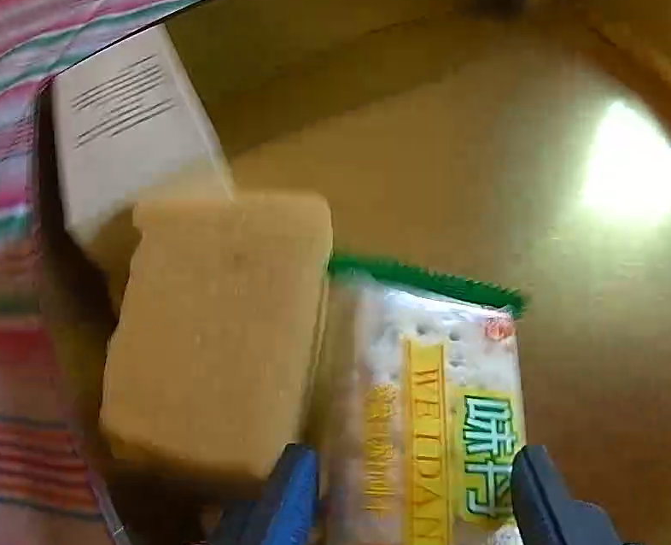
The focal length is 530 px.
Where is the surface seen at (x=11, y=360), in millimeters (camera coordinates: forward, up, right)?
(184, -32, -135)

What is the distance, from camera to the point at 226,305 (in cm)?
12.5

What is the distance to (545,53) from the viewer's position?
0.242m

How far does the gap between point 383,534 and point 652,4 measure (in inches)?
10.14

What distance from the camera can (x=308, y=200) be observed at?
144mm

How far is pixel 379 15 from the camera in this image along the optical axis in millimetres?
256

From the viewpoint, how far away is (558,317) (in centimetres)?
16.4

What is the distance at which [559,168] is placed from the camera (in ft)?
0.653

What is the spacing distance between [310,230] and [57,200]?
0.302 feet

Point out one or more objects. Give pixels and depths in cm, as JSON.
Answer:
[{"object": "sponge", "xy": [221, 336], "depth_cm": 11.9}]

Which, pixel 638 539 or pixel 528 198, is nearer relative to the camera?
pixel 638 539

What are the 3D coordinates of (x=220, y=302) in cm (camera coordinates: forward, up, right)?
(12.5, -0.7, -2.8)

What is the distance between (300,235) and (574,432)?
0.329ft

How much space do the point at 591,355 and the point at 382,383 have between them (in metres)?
0.086

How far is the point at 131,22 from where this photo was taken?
0.315m

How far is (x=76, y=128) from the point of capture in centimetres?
16.7

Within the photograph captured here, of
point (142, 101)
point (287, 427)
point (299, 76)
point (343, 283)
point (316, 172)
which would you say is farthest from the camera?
point (299, 76)

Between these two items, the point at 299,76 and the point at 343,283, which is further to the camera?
the point at 299,76
